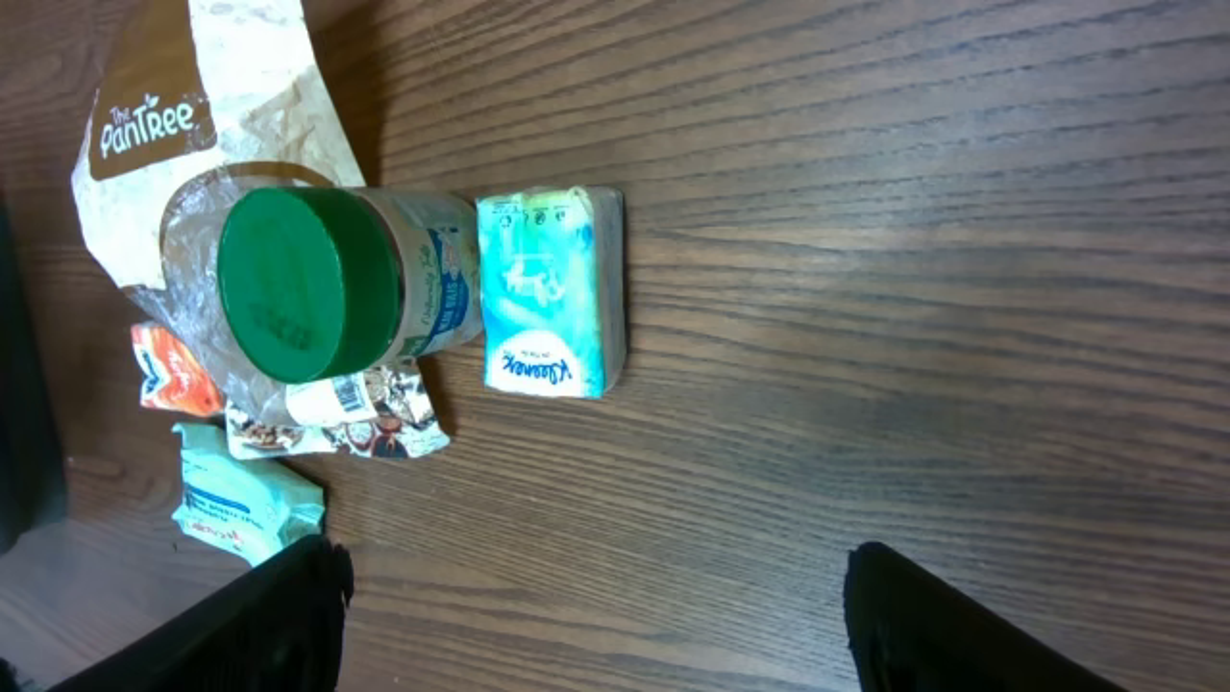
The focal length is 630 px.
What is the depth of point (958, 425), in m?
0.193
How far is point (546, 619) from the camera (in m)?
0.285
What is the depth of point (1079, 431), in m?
0.178
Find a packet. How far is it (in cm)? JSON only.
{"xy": [250, 510], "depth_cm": 35.0}
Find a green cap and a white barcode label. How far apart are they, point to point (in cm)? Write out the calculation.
Green cap: at (310, 279), depth ≈ 19.6 cm
White barcode label: at (327, 402), depth ≈ 28.8 cm
Gap in the image plane ≈ 6.0 cm
Depth gap = 28.8 − 19.6 = 9.2 cm
Straight-line distance = √(gap in the image plane² + depth gap²) = √(6.0² + 9.2²) = 11.0 cm
